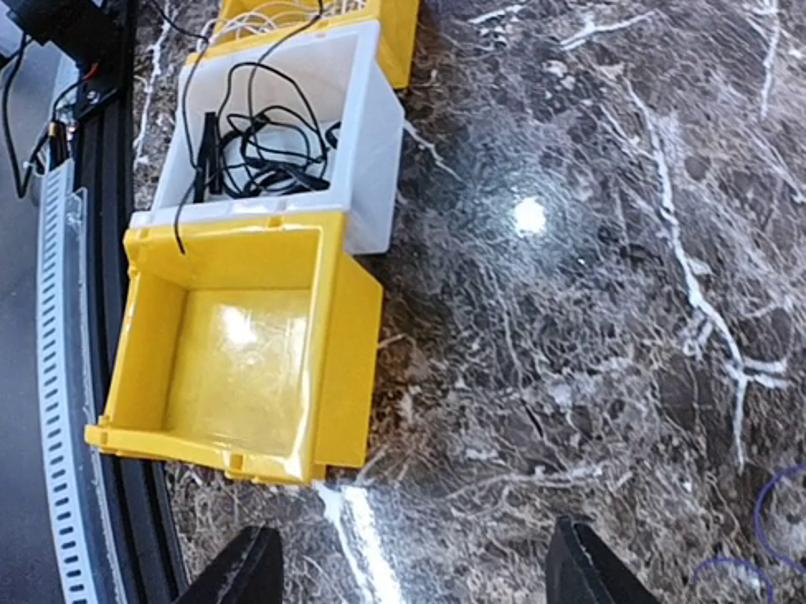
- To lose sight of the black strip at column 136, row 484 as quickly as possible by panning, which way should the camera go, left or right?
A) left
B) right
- B
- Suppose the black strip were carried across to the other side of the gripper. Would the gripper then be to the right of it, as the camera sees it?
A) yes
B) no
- B
